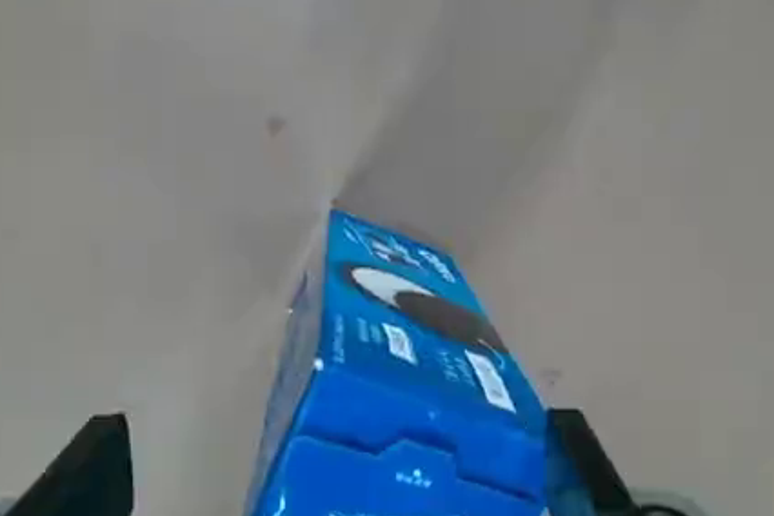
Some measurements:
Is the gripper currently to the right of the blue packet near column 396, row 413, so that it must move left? Nope
